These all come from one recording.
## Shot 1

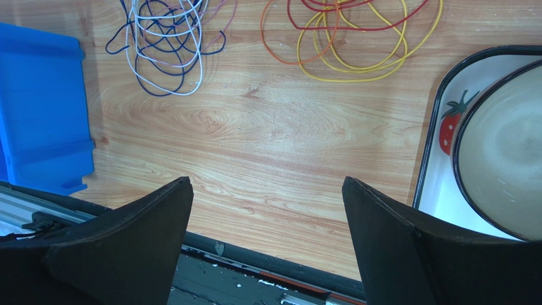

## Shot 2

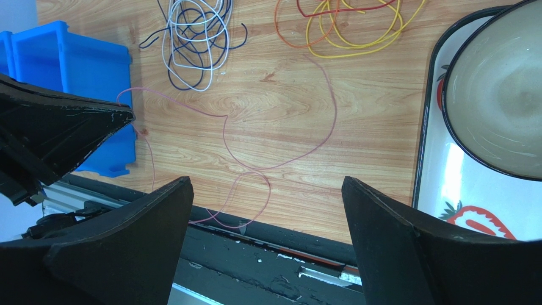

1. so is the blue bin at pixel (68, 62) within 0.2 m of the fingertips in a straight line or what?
Nope
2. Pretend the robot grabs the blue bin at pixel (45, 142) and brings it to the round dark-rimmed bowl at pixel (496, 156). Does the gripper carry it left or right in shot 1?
Right
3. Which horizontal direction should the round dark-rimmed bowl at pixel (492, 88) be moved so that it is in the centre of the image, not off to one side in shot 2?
Left
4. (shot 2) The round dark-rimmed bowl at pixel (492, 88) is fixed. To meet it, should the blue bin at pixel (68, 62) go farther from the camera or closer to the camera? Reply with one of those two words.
Closer
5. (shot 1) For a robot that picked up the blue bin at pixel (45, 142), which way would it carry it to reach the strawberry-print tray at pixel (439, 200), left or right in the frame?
Right
